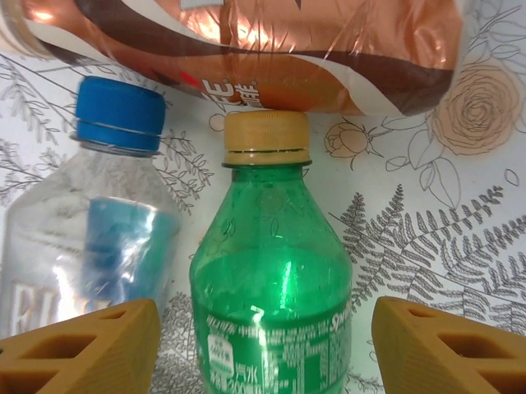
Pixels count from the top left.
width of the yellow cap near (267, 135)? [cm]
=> roughly 1.8 centimetres
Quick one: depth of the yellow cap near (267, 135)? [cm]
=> roughly 10.3 centimetres
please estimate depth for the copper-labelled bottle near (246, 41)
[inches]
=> roughly 3.5 inches
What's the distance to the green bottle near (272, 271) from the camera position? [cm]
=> roughly 10.1 centimetres
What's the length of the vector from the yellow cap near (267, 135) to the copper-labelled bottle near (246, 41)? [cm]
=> roughly 2.8 centimetres
